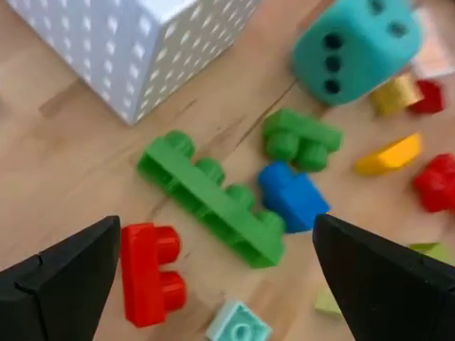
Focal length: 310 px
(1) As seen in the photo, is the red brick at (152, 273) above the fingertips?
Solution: No
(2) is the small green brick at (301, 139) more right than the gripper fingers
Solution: Yes
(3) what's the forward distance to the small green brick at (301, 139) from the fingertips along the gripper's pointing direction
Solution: 16.7 cm
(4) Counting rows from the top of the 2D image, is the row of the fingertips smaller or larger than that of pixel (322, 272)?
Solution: Smaller
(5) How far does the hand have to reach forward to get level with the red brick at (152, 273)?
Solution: 6.6 cm
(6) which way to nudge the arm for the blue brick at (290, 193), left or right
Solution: Right
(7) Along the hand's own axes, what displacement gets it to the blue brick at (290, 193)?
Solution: 6.7 cm right, 4.3 cm down and 12.7 cm forward
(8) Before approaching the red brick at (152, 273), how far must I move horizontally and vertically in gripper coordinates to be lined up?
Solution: 3.6 cm left and 7.2 cm down
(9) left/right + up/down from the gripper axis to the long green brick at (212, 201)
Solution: 0.4 cm right and 3.8 cm down
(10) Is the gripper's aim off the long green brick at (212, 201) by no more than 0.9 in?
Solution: No
